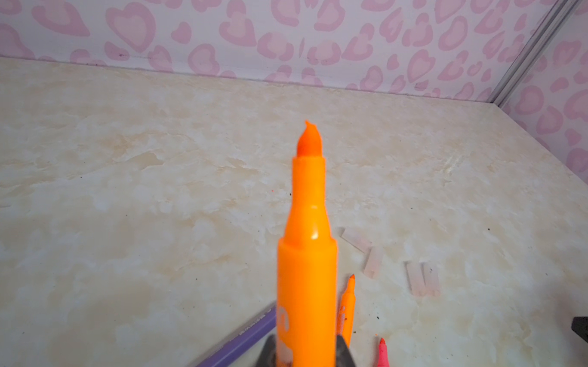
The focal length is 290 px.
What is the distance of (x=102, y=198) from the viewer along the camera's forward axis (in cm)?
32.9

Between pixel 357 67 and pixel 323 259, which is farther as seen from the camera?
pixel 357 67

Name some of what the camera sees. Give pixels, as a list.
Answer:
- orange pen (306, 242)

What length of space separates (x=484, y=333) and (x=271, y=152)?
13.49 inches

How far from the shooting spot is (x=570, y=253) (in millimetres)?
434

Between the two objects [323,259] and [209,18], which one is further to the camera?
[209,18]

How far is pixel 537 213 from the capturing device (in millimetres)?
484

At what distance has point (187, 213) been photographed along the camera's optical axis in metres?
0.34

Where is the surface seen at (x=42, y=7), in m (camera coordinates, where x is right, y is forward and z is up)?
(-0.385, 0.459, 0.254)

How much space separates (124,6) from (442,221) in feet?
1.95

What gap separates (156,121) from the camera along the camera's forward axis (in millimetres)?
434

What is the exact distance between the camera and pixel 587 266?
42.2cm

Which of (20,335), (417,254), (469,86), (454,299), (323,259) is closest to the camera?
(323,259)

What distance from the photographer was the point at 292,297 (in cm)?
6.1

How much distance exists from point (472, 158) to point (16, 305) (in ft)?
2.23

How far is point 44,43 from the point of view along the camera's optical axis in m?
0.49

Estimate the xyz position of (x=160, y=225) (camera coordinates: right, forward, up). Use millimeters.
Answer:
(-145, 320, -44)

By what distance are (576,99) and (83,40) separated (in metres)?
1.02
